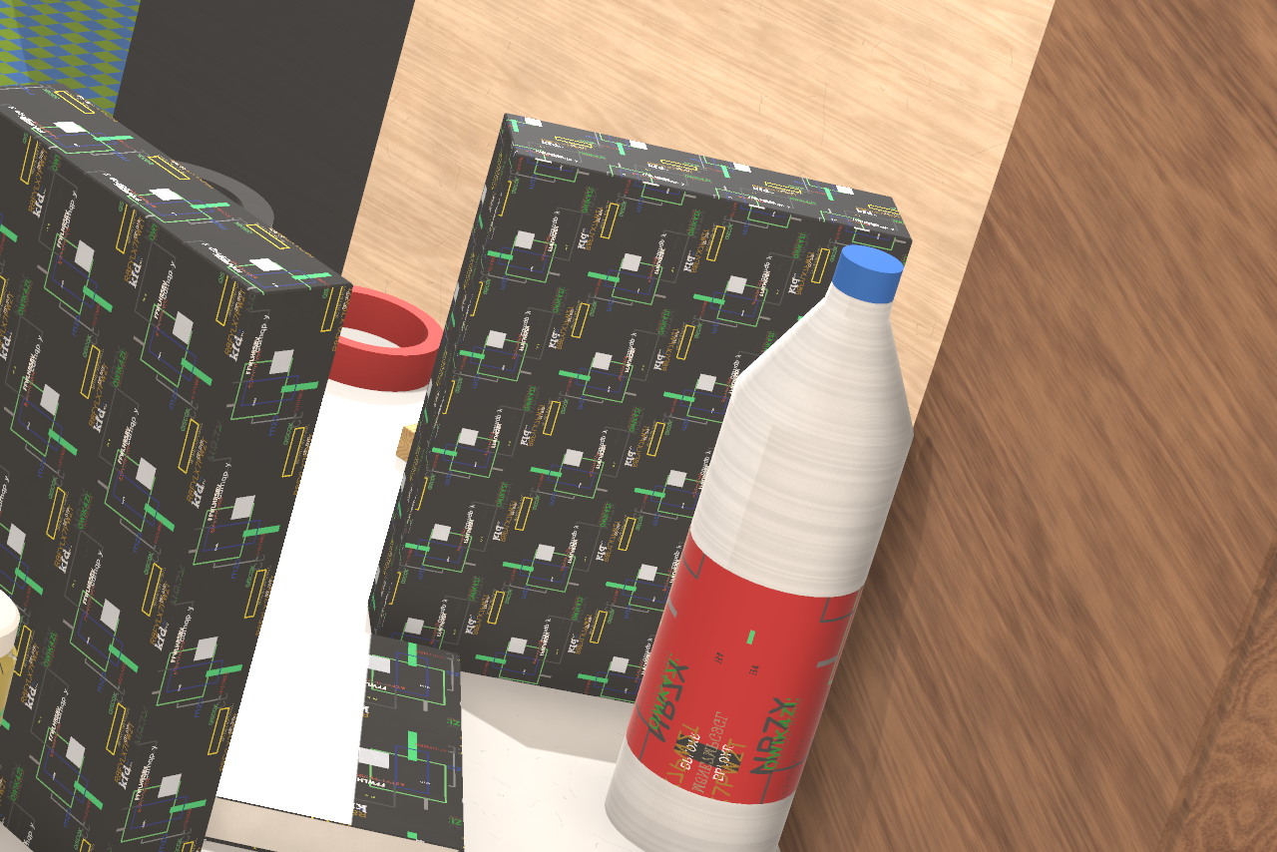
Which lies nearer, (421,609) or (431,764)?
(431,764)

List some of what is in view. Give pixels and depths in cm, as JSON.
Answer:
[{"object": "box", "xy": [594, 393], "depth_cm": 206.2}]

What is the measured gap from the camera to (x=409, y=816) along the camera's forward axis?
1920 mm

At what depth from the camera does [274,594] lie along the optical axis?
2.143 meters

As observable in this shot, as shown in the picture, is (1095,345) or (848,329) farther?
(848,329)

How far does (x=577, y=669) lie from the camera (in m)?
2.128

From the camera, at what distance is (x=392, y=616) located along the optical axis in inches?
82.75

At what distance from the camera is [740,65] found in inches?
107.65

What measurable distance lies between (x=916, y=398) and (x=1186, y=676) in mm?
1093

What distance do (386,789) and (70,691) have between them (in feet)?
0.614

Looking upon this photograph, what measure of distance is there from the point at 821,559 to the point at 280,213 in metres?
2.258

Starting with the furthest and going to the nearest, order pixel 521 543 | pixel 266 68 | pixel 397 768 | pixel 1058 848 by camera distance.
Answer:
pixel 266 68 → pixel 521 543 → pixel 397 768 → pixel 1058 848

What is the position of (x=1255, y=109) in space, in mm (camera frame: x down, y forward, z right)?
(-125, 1634, 244)

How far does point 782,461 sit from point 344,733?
0.827ft

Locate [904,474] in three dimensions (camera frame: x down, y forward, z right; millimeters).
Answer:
(23, 1962, 126)

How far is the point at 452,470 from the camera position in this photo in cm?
207.1

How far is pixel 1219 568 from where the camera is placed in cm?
158.9

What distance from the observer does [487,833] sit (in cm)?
197.6
